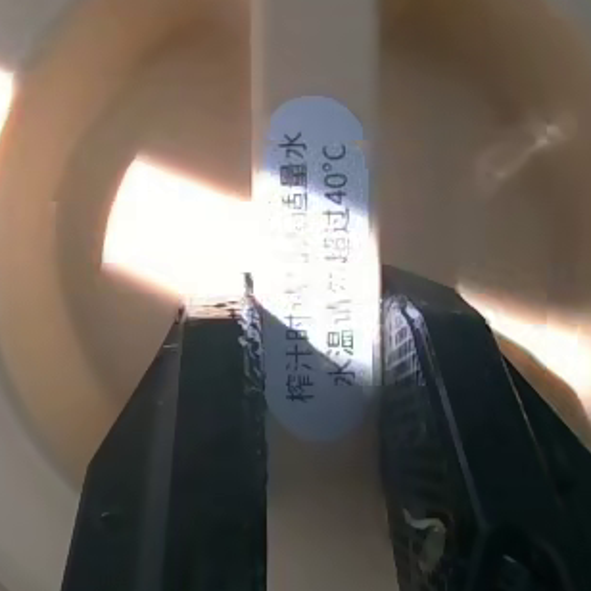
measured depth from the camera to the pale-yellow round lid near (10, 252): 10.6 cm
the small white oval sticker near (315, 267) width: 1.4 cm
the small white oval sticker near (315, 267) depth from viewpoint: 9.1 cm
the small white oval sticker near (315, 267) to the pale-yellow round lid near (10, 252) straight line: 4.4 cm
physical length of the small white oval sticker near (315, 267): 4.2 cm
